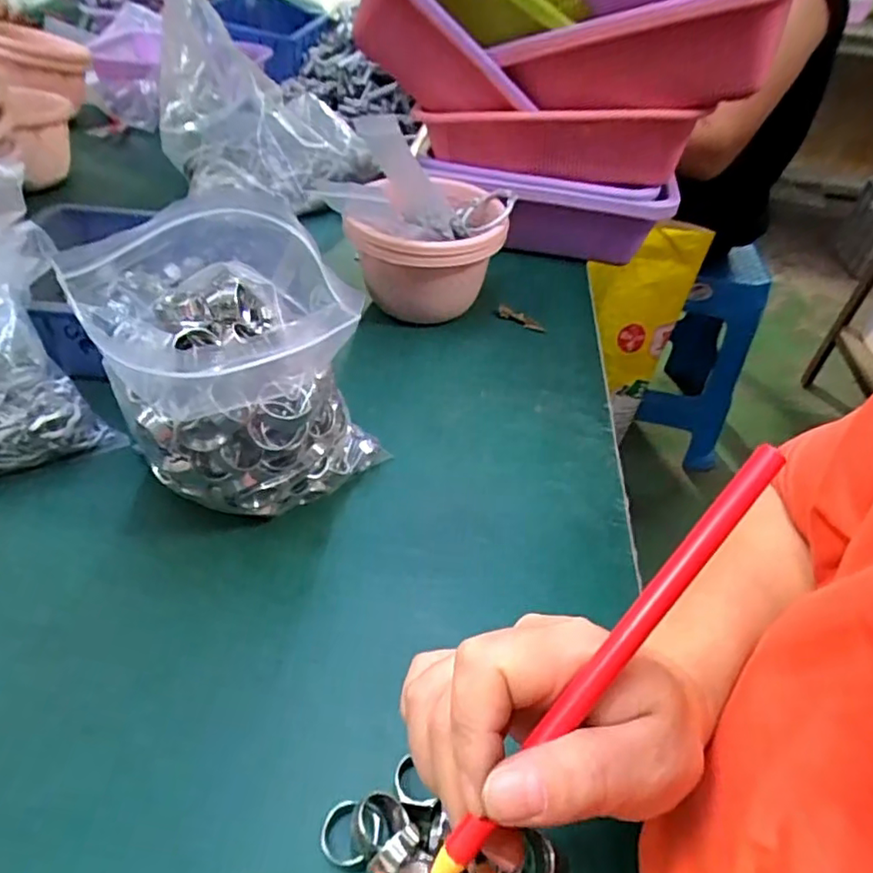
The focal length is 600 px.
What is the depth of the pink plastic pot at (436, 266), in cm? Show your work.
Edges: (363, 279), (510, 215)
Physical size ≈ 14.8 cm
Size in pixels = √((510 - 363)² + (279 - 215)²) = 160 px
Distance = focal length × physical size / size in pixels = 600 × 14.8 / 160 = 55.5 cm
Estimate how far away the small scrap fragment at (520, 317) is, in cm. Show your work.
Edges: (496, 309), (545, 329)
Physical size ≈ 5.1 cm
Size in pixels = √((545 - 496)² + (329 - 309)²) = 53 px
Distance = focal length × physical size / size in pixels = 600 × 5.1 / 53 = 57.7 cm
